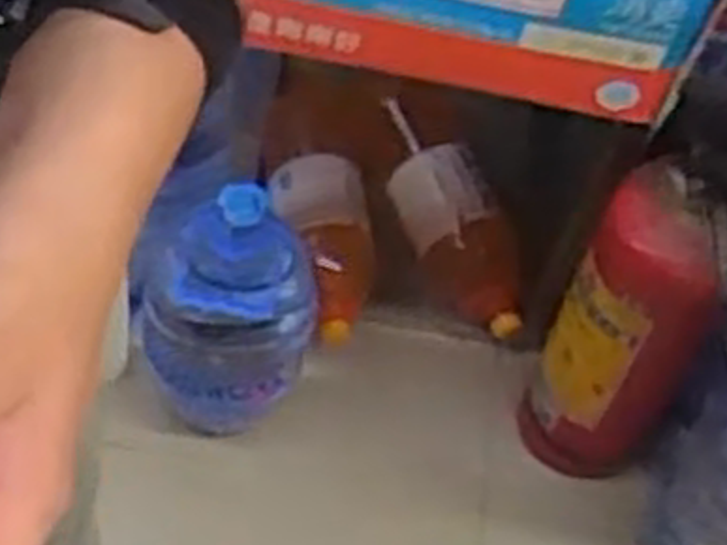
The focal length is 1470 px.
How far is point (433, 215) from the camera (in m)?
1.522
